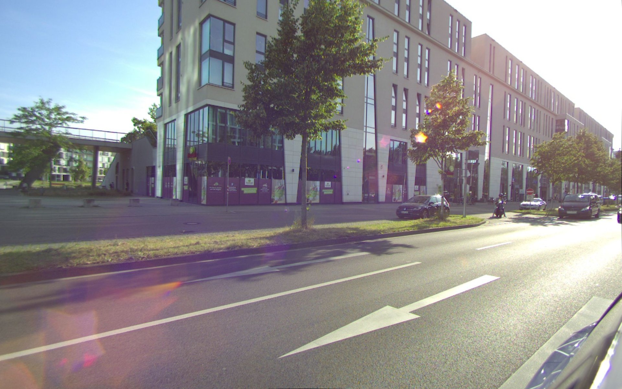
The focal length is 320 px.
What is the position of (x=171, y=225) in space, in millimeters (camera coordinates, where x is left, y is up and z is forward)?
(5678, -1380, 13493)

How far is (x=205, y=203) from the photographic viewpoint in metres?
22.2

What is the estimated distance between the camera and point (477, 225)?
15968 millimetres

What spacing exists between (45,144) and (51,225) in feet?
88.2

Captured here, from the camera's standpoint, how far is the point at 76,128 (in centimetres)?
3714

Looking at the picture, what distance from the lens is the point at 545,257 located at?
7731 millimetres

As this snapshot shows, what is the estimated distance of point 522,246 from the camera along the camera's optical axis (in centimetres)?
941

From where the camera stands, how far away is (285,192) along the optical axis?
86.5 feet

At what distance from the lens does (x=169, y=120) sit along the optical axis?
93.1 ft

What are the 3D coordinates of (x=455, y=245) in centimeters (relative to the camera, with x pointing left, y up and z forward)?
(-443, -156, 957)

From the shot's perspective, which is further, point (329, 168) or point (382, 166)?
point (382, 166)

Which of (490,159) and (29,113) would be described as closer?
(29,113)

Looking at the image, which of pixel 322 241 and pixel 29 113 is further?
pixel 29 113

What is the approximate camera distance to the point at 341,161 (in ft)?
99.7

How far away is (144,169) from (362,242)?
105 feet

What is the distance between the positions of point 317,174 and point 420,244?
1948 centimetres

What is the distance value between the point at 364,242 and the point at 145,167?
105 feet

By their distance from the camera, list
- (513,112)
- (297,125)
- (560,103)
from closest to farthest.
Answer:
1. (297,125)
2. (513,112)
3. (560,103)

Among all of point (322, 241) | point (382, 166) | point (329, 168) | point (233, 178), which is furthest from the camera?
point (382, 166)

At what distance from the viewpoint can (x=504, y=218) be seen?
66.4ft

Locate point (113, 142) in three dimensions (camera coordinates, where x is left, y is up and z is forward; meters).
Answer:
(23.72, 5.65, 39.38)

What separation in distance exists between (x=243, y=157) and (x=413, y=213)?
12661 millimetres

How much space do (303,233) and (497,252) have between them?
17.6 ft
